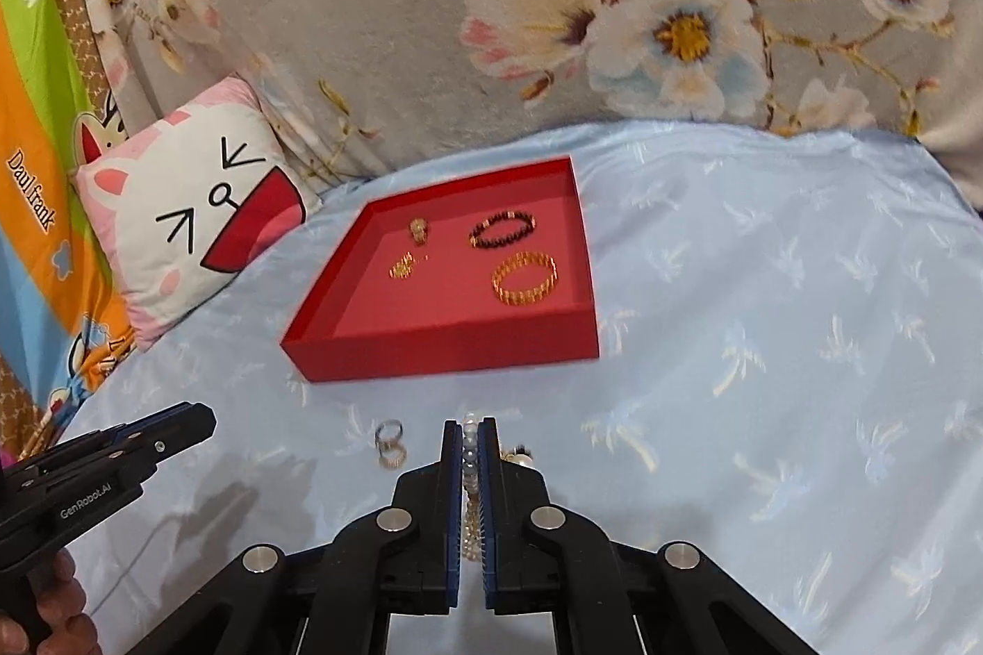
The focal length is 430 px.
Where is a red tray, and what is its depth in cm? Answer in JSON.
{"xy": [448, 349], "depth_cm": 29.3}
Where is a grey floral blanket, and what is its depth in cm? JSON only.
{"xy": [608, 1], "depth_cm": 35.0}
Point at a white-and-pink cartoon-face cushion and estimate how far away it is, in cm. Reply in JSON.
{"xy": [191, 217], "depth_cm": 50.6}
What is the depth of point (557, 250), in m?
0.39
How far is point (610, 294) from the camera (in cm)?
32.7
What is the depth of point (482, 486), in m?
0.09
